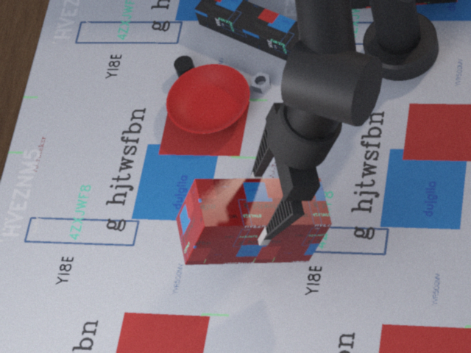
What's the range from the camera to the bowl at (207, 98)? 2.41 m
How far does the camera sit from the nut at (260, 79)? 2.41 m
Determine the distance from the spot at pixel (230, 298) to the bowl at (207, 98). 0.33 m
For the log: distance between the box at (241, 220) and the nut at (260, 79)? 0.41 m
How far off is the box at (241, 220) from whoever took this picture? 2.05 m
